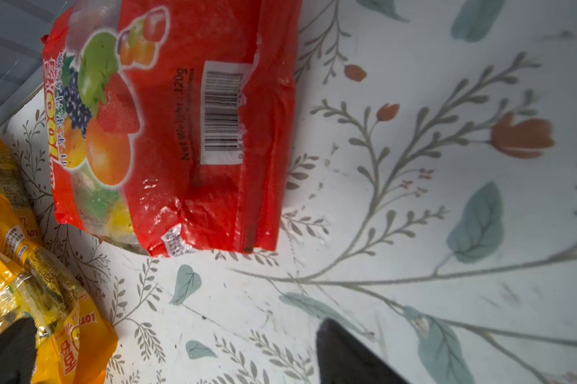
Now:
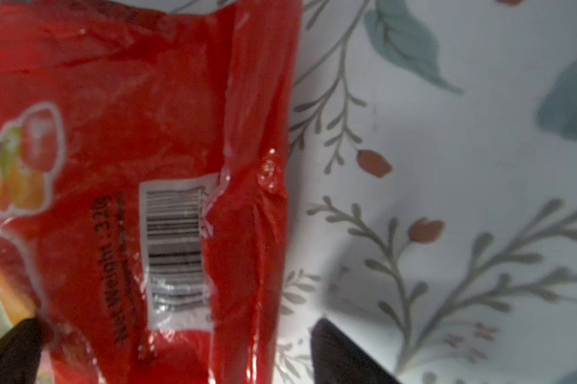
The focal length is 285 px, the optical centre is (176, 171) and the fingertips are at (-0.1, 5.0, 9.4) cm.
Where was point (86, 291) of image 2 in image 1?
[166, 127]
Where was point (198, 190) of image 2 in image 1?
[238, 76]
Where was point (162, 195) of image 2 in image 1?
[216, 76]
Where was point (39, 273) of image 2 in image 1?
[144, 112]
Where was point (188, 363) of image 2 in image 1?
[225, 184]
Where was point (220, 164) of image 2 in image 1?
[254, 53]
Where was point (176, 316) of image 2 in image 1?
[219, 154]
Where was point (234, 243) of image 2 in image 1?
[259, 106]
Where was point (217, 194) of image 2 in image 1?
[251, 71]
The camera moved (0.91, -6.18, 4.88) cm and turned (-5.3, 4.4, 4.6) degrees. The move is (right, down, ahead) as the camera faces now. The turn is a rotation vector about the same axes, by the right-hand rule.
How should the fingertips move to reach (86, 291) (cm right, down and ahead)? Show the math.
Same point in image 1: (166, 127)
Lens distortion: small
Without the rotation = (166, 127) rotated by (5.3, -4.4, -4.6) degrees = (139, 101)
Disparity in y = 101 - 291 = -190 px
Pixels from centre = 101 - 171 = -70 px
Depth = (focal length × move down - pixels from centre × move ahead) / disparity = (285 × (-6.18) - (-70) × 4.88) / (-190) = (-1761.3 - (-341.6)) / (-190) = -1419.7 / (-190) = 7.5 cm
Right of the camera ≈ -2.3 cm
Down from the camera ≈ 3.0 cm
From the fingertips = (right, down, depth) - fingertips = (-2.3, 3.0, 7.5) - (-0.1, 5.0, 9.4) = (-2.2, -2.0, -1.9) cm
Between the fingers? no
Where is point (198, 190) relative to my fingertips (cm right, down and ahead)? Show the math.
Same point in image 1: (238, 76)
Lens distortion: small
Without the rotation = (238, 76) rotated by (5.3, -4.4, -4.6) degrees = (208, 43)
Disparity in y = 43 - 190 = -147 px
Pixels from centre = 43 - 171 = -128 px
Depth = (focal length × move down - pixels from centre × move ahead) / disparity = (285 × (-6.18) - (-128) × 4.88) / (-147) = (-1761.3 - (-624.64)) / (-147) = -1136.66 / (-147) = 7.7 cm
Right of the camera = (x - centre x) × depth / focal length = (198 - 176) × 7.7 / 285 = 0.6 cm
Down from the camera = (y - centre y) × depth / focal length = (190 - 171) × 7.7 / 285 = 0.5 cm
From the fingertips = (right, down, depth) - fingertips = (0.6, 0.5, 7.7) - (-0.1, 5.0, 9.4) = (0.7, -4.5, -1.7) cm
Between the fingers? no
